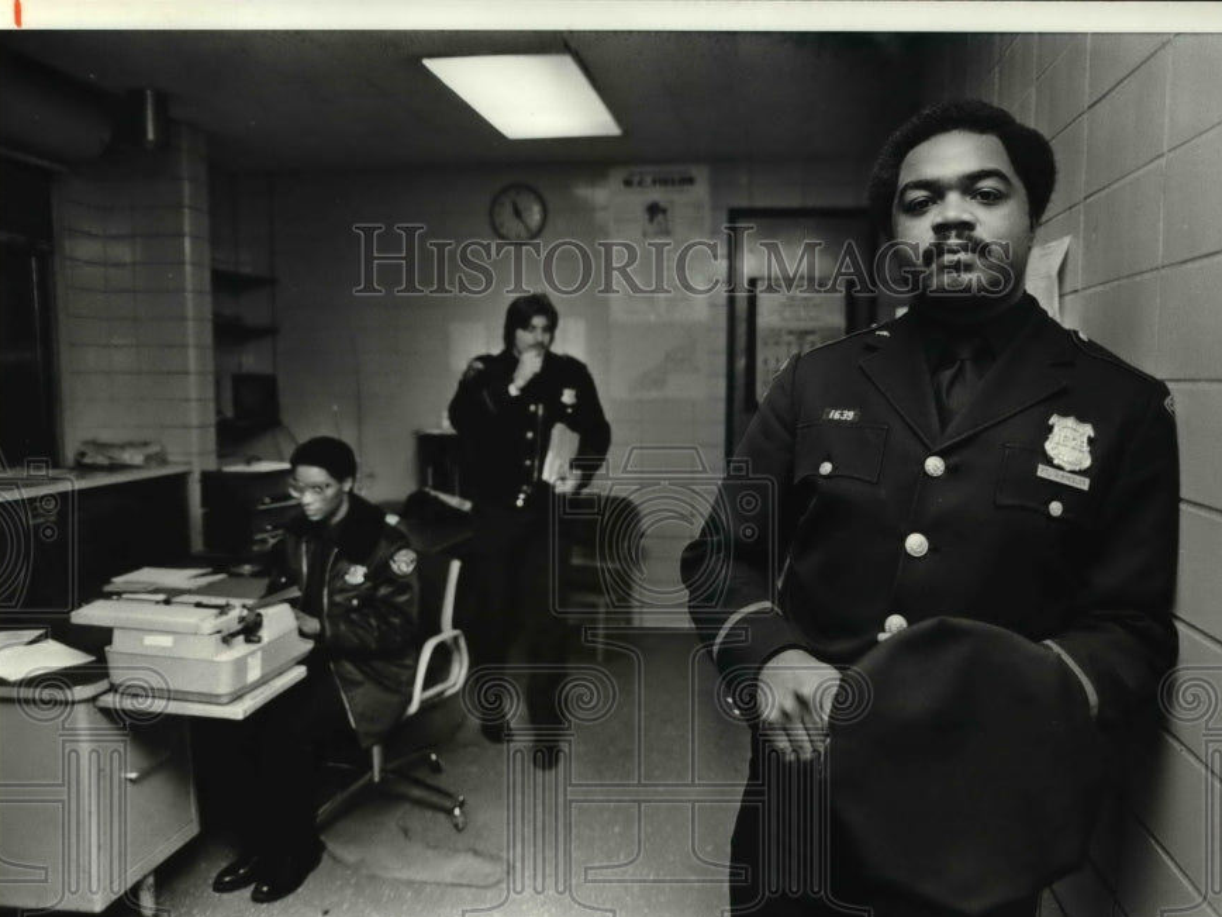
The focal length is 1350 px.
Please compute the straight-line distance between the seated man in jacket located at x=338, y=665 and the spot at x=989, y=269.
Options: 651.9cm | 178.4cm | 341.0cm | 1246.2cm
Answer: 178.4cm
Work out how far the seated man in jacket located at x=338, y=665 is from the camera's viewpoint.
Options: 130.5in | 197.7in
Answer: 130.5in
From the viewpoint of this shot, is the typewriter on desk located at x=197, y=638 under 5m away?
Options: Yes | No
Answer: Yes
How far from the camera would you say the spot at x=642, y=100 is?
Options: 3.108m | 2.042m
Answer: 3.108m
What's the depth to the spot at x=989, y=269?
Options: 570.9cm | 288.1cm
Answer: 288.1cm
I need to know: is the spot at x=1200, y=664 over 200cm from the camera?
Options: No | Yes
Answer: Yes
